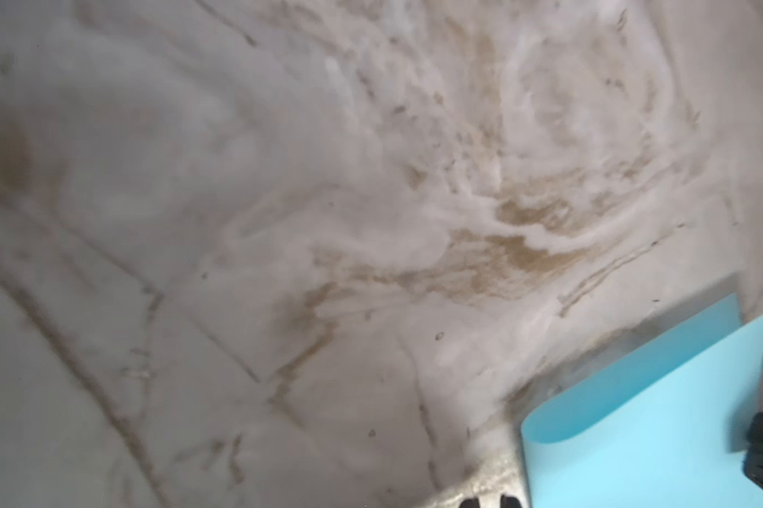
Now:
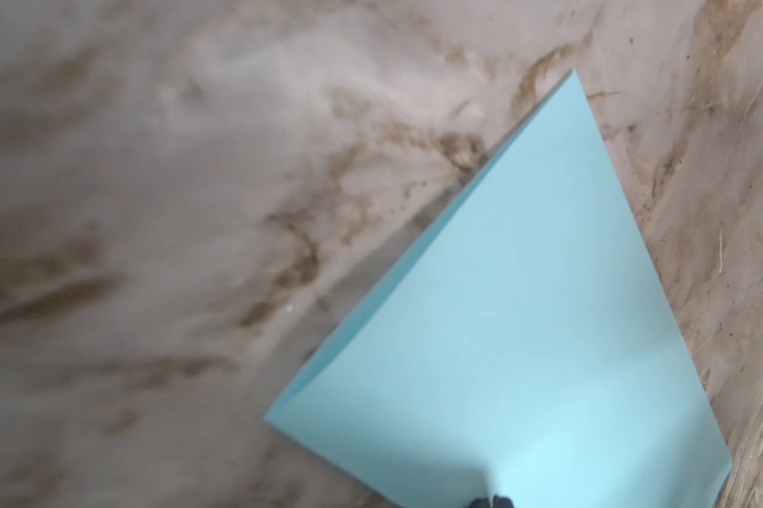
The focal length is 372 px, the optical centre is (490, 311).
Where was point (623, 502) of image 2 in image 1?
out of view
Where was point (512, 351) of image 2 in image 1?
out of view
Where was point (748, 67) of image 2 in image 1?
out of view
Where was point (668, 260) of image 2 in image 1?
out of view
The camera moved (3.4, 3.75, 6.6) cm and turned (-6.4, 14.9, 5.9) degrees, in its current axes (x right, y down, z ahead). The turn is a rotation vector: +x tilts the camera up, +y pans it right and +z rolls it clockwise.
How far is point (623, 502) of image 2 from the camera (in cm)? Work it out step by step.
In image 1: out of view, so can't triangulate
Estimated depth ≈ 13.7 cm
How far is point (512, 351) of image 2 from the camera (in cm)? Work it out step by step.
In image 1: out of view, so can't triangulate
Estimated depth ≈ 9.4 cm
